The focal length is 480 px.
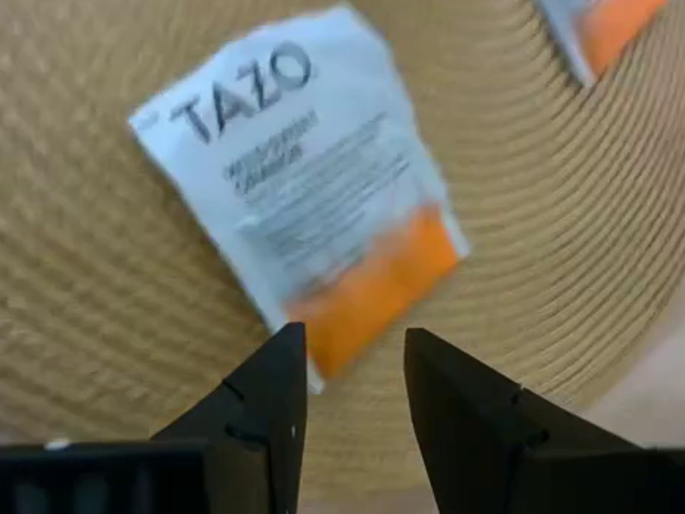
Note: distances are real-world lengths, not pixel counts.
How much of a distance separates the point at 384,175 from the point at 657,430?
0.609 ft

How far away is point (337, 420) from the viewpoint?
5.43 inches

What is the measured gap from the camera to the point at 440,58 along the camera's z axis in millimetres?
147

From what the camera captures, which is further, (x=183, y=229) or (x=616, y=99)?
(x=616, y=99)

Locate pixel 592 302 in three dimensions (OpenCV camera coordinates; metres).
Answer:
(0.098, 0.018, 0.192)

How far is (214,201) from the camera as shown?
0.11 meters

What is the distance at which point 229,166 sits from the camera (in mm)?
114

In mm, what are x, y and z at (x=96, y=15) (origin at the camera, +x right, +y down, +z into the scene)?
(-54, -53, 102)

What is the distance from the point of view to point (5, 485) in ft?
0.11

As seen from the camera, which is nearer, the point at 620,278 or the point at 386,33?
the point at 386,33

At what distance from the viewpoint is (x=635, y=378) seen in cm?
21.0

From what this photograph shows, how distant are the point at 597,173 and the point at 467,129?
0.219 ft

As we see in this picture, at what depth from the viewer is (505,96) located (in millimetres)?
161

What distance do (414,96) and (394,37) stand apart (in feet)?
0.06

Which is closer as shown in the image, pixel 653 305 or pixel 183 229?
pixel 183 229

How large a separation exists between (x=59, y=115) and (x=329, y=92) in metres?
0.06

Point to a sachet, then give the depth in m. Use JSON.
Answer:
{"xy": [307, 186], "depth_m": 0.123}

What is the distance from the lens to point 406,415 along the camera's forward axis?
0.494 feet
